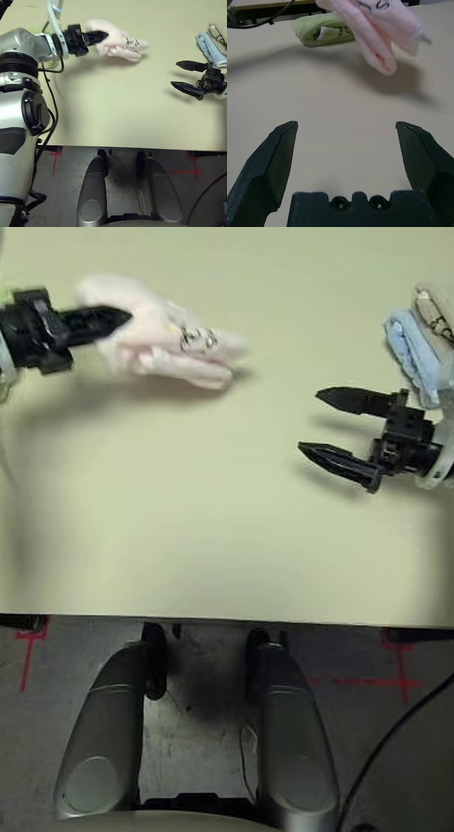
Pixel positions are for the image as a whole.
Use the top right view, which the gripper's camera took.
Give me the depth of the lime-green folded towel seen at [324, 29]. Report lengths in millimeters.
436mm
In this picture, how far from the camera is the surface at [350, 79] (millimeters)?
315mm
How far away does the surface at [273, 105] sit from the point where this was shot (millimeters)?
250mm
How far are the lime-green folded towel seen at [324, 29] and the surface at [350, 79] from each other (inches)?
7.6in
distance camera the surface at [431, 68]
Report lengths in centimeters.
36.5cm
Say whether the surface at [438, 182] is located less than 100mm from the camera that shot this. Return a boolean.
True
